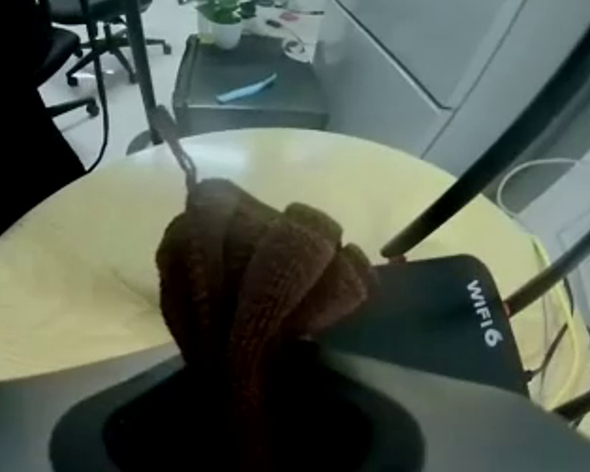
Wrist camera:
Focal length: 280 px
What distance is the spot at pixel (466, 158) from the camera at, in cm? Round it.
Approx. 58cm
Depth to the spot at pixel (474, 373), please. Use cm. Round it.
Approx. 15cm
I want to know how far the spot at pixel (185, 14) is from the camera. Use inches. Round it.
Approx. 67in
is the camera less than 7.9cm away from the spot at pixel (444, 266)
No
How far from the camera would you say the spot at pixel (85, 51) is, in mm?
Approx. 1253mm
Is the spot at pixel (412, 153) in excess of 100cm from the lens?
No
